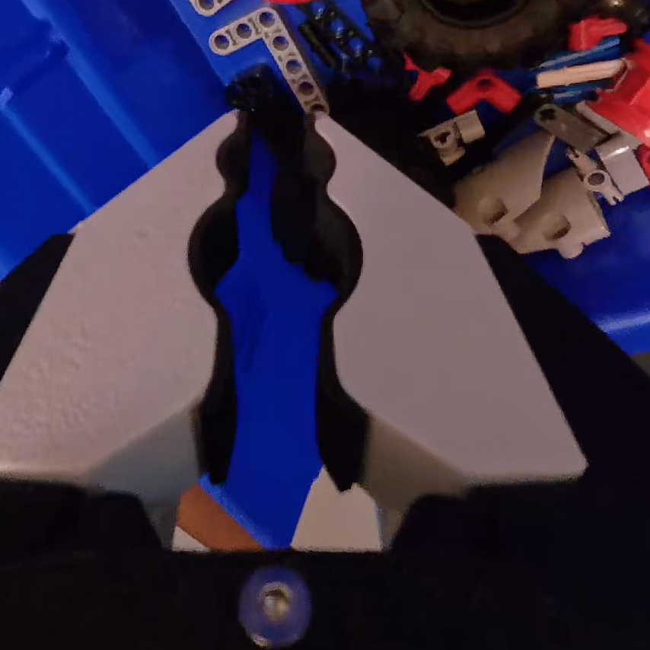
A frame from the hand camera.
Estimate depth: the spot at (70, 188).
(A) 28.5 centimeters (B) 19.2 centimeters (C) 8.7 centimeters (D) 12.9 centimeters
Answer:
(D) 12.9 centimeters
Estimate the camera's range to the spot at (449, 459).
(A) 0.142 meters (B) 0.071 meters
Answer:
(B) 0.071 meters
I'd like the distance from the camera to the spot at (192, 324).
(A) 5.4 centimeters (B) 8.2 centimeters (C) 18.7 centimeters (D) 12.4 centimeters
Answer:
(B) 8.2 centimeters
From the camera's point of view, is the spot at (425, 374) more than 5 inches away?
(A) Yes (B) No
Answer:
(B) No
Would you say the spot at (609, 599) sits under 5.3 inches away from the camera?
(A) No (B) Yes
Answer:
(B) Yes
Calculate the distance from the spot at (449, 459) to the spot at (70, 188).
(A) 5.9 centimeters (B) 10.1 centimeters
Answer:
(B) 10.1 centimeters
